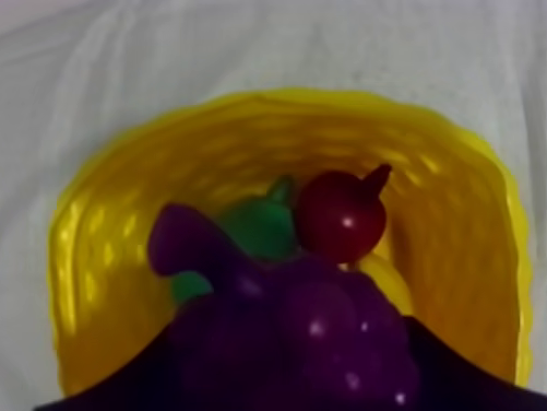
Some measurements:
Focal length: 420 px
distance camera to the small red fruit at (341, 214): 20.5 cm.
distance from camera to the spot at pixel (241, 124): 19.7 cm.
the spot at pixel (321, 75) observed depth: 27.4 cm.
